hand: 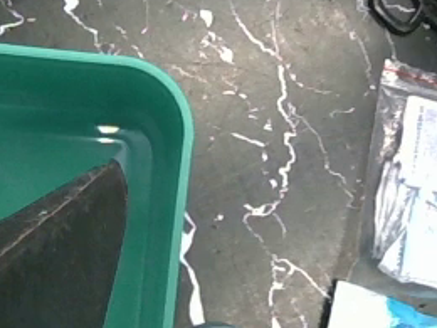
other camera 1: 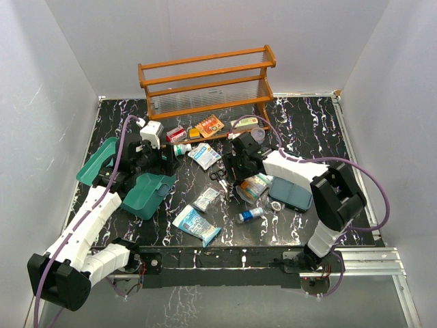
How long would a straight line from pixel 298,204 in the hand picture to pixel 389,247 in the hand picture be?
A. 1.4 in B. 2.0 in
B. 2.0 in
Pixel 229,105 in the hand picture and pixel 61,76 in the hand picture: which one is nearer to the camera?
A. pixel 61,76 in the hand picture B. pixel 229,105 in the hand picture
A. pixel 61,76 in the hand picture
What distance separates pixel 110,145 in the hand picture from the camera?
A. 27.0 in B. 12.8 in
B. 12.8 in
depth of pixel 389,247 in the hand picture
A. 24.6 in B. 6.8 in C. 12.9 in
C. 12.9 in
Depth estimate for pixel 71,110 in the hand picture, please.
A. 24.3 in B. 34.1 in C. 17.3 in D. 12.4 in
D. 12.4 in
